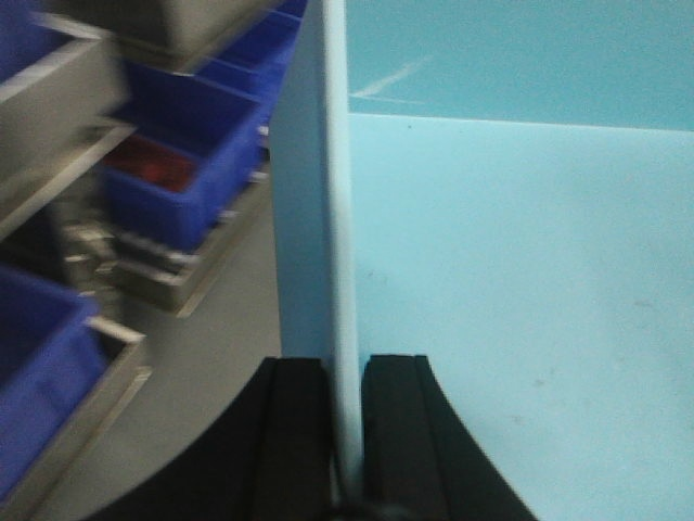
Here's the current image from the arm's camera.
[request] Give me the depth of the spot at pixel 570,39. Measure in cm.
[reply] 24.5
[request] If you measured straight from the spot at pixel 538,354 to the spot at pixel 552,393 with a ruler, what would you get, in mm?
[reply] 15
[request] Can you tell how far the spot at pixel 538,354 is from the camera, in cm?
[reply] 21.1
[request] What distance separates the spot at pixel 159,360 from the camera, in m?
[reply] 1.115
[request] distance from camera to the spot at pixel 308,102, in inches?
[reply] 5.7
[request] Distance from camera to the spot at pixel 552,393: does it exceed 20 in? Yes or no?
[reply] no
